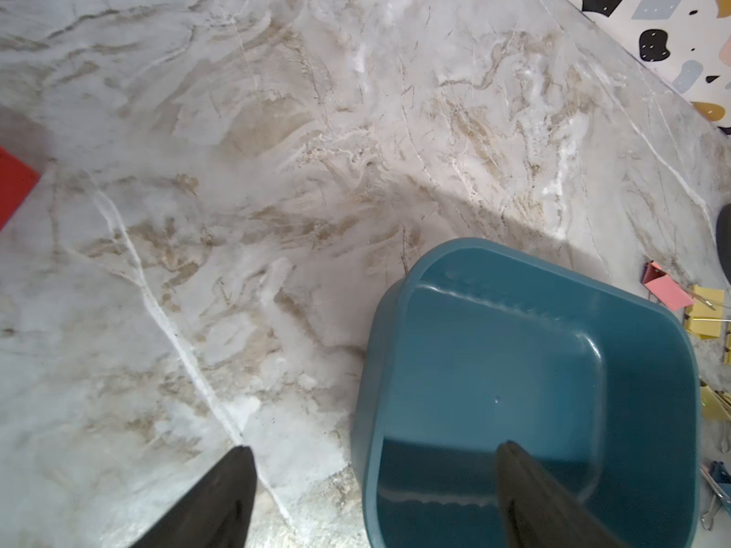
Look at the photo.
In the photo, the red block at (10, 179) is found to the left of the gripper.
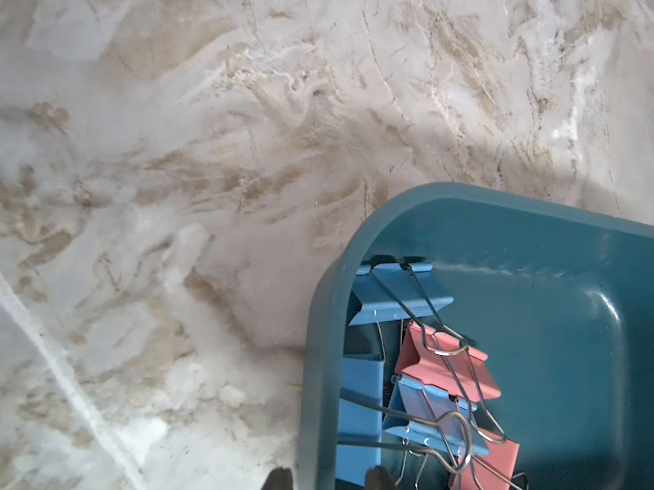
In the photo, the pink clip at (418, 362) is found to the right of the gripper.
